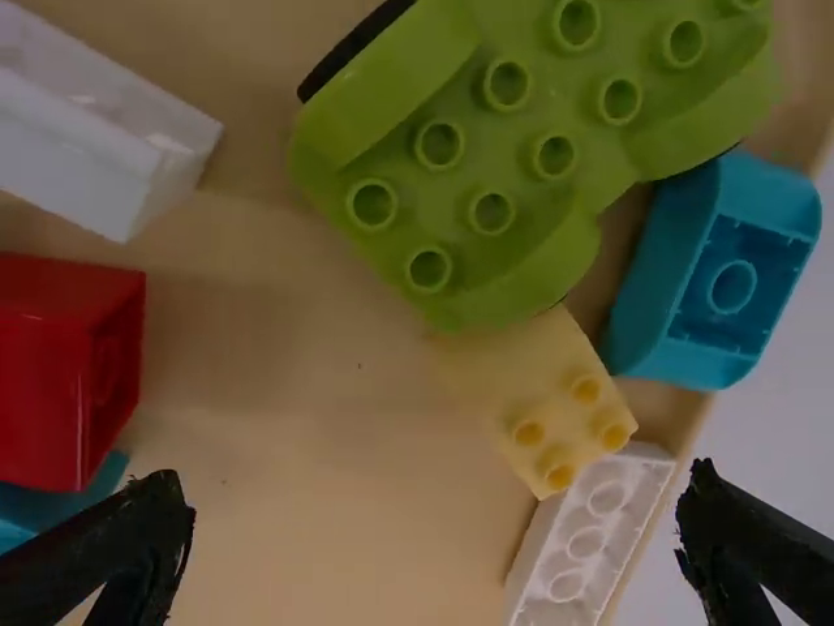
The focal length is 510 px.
To line the gripper up with the green block @ (502, 162) in its own frame, it must move 2 inches up.
With the gripper as reference, the yellow block @ (547, 415) sits to the right.
Only counting the approach direction, the yellow block @ (547, 415) is forward of the fingertip plane by 1 inch.
